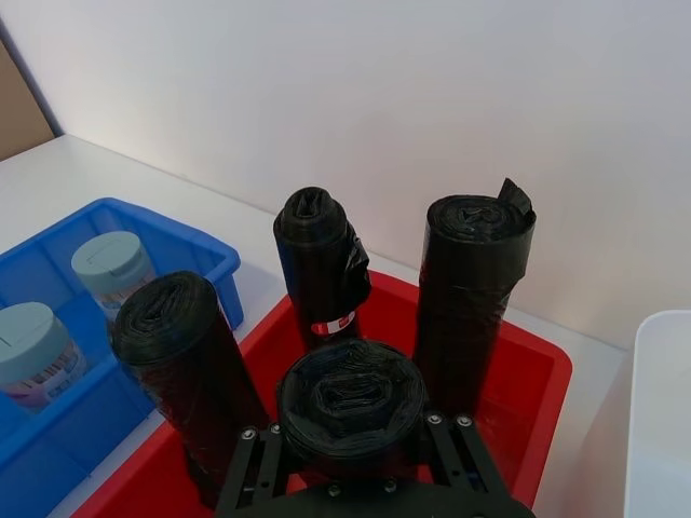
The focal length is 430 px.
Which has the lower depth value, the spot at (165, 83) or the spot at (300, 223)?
the spot at (300, 223)
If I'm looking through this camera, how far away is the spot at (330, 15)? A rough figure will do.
~30 cm
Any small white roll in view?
no
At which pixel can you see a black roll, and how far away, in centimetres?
(348, 393), 11 cm
